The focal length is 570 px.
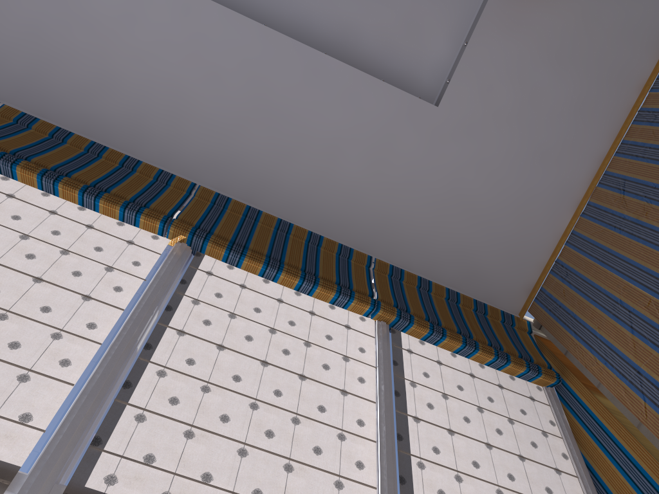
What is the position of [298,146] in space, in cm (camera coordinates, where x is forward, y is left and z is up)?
(455, 34, 85)

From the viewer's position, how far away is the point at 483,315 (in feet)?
15.9

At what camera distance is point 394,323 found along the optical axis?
4111 mm

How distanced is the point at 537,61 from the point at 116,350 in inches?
146

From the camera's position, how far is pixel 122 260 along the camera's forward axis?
3.51m

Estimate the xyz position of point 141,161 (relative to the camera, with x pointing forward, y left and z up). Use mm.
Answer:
(4453, 1560, 718)

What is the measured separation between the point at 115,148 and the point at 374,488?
3.18 m

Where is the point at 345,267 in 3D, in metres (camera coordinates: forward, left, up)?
(4.49, -0.03, -0.12)

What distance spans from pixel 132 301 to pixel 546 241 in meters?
4.40

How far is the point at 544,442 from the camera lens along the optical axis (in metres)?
3.80

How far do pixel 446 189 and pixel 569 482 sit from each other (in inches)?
92.1

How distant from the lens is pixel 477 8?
456 cm

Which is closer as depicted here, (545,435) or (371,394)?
(371,394)

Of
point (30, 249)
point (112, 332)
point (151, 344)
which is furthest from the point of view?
point (112, 332)

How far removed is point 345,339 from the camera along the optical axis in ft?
12.5

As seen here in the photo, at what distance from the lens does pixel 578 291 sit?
437 cm

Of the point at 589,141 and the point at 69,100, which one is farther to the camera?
the point at 589,141

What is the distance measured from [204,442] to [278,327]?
1056 mm

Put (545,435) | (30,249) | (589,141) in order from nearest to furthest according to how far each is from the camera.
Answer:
(30,249) < (545,435) < (589,141)

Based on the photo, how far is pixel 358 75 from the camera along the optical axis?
4.43 m

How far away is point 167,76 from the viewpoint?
171 inches

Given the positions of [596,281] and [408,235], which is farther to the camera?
[408,235]

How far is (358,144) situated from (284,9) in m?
1.20
